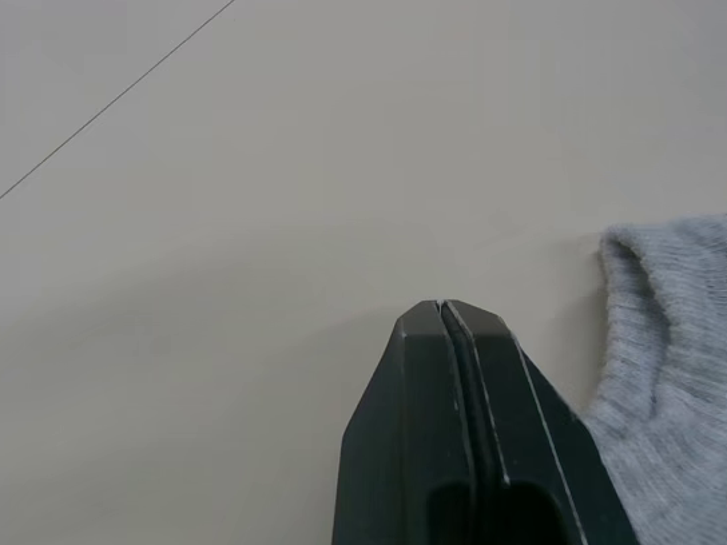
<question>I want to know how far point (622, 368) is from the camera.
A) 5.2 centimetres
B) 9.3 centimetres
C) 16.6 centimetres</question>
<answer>B</answer>
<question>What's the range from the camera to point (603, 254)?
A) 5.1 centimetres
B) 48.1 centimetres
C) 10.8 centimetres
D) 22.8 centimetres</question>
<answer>C</answer>
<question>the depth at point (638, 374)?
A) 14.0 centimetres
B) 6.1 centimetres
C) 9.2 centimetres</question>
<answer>C</answer>
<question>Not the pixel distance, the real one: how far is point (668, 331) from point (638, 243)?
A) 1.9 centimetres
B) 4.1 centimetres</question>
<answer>A</answer>
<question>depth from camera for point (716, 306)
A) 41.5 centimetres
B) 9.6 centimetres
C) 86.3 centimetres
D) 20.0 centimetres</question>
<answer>B</answer>
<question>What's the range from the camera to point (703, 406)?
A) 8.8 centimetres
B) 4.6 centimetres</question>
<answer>A</answer>
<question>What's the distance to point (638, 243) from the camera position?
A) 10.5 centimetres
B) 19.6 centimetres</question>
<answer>A</answer>
